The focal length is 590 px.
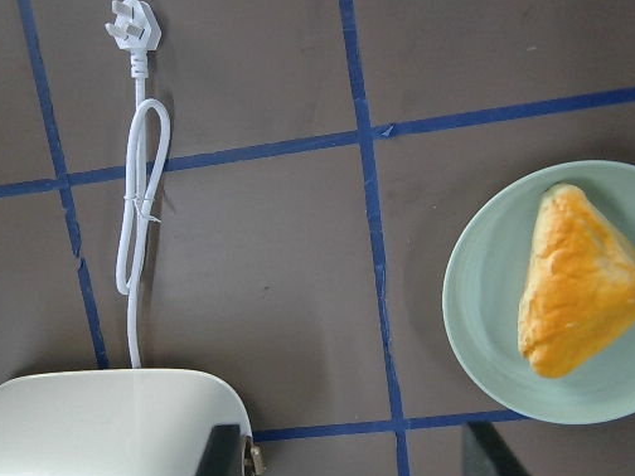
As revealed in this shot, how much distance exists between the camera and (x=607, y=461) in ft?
1.567

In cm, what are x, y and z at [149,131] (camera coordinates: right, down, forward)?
(-13.1, -8.3, 45.4)

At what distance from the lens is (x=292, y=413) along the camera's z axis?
0.494 metres

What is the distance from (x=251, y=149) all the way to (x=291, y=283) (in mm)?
112

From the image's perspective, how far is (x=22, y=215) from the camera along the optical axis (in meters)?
0.480

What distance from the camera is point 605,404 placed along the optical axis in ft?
1.481

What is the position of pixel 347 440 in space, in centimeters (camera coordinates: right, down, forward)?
(2.5, 17.1, 49.4)

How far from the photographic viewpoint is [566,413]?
0.454 metres

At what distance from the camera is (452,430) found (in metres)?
0.485

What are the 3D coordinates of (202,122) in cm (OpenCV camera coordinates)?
(-8.9, -8.9, 45.1)

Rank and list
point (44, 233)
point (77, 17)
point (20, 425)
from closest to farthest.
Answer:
point (20, 425)
point (77, 17)
point (44, 233)

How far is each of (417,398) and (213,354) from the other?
0.173 m

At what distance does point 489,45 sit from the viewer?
42.2cm

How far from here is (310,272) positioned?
1.536 ft

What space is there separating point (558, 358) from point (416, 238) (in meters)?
0.135

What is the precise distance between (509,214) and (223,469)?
1.160ft

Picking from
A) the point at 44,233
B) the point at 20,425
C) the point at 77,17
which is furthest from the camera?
the point at 44,233

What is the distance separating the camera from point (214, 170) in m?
0.458

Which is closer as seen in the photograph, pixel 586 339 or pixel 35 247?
pixel 586 339

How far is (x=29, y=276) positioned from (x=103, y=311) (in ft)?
0.229

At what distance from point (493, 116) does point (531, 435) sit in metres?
0.258

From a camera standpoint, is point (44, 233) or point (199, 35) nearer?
point (199, 35)

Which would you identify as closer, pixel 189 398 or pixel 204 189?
pixel 189 398
